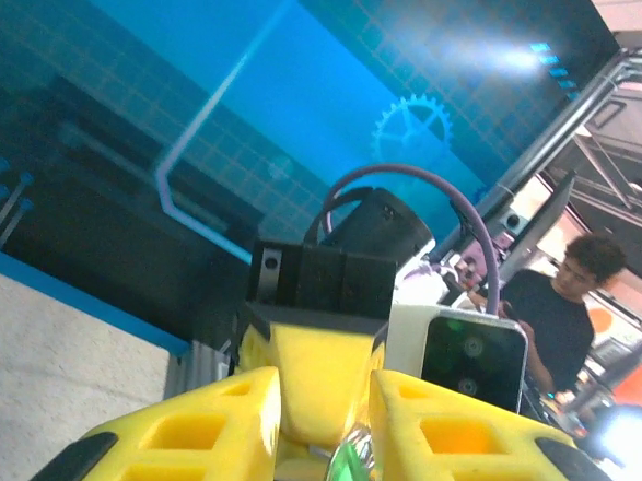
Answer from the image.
From the viewpoint of this photo, the point at <254, 102> is 67.0 cm away.
The depth at the point at <105, 132> is 64.4 cm.
Looking through the camera, the point at <67, 122> is about 62.7 cm away.
Between the point at <329, 68> and the point at <487, 196>, the greater distance from the camera belongs to the point at <487, 196>.
Seen from the camera, the point at <432, 227> lies at a depth of 84.9 cm.
The depth at the point at <47, 132> is 62.6 cm.
Measured in 3D, the distance from the point at <254, 102> to the point at <105, 132> is 23.2 cm.
